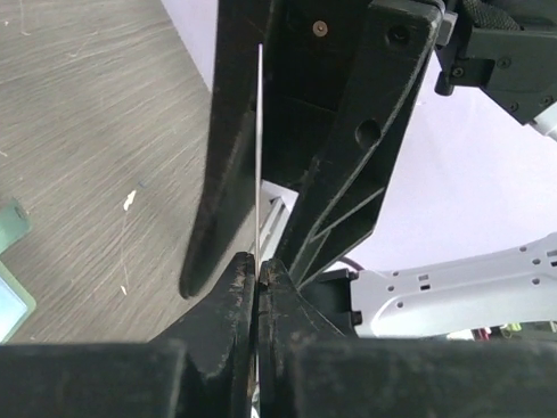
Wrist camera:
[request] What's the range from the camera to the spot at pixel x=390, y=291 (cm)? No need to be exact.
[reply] roughly 44 centimetres
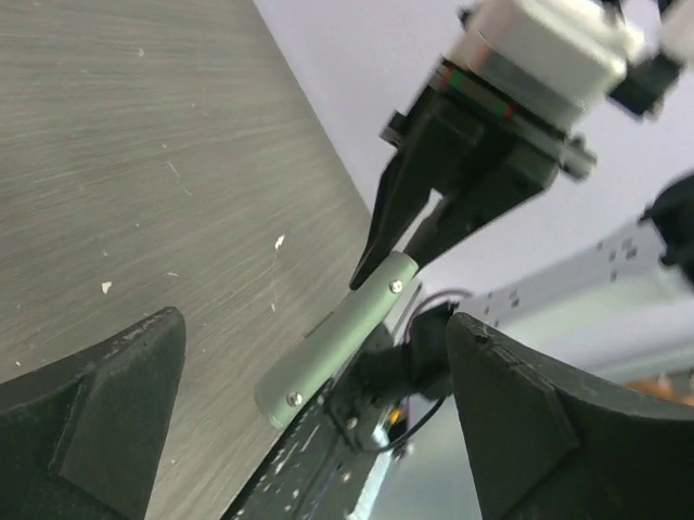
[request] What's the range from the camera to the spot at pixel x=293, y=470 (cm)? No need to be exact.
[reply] roughly 42 centimetres
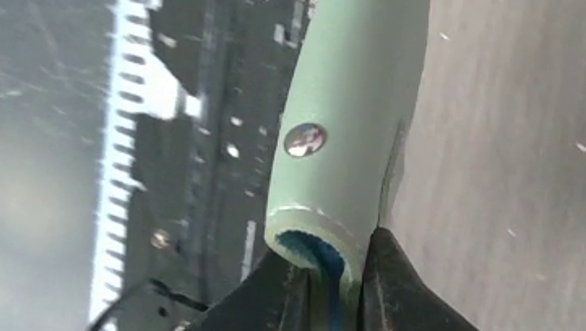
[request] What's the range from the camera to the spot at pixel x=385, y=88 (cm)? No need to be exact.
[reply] roughly 12 centimetres
